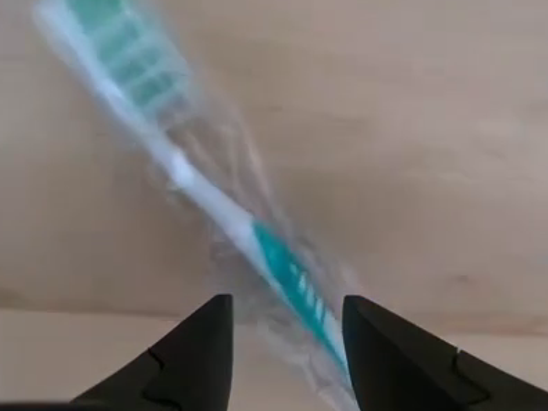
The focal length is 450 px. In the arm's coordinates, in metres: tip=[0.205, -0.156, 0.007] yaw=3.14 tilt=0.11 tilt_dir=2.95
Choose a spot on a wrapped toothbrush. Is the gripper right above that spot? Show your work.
Wrapped toothbrush: at (166, 152)
Going straight down, the gripper lands at: (279, 286)
Error right in the picture ~ -0.028 m
Error up in the picture ~ 0.038 m
Picture right, in the arm's axes = (cos(yaw), sin(yaw)) = (cos(3.14), sin(3.14)) = (-1.000, 0.002)
Picture up, in the arm's axes = (-sin(yaw), cos(yaw)) = (-0.002, -1.000)
Move = error right * picture right + error up * picture up = -0.028 * (-1.000, 0.002) + 0.038 * (-0.002, -1.000) = (0.028, -0.038) m
Goal = tip + move = (0.205, -0.156) + (0.028, -0.038) = (0.233, -0.194) m
Length of the move = sqrt(0.028**2 + (-0.038)**2) = 0.047 m
Lined up (within 0.02 m)? 0.047 >= 0.02, so no
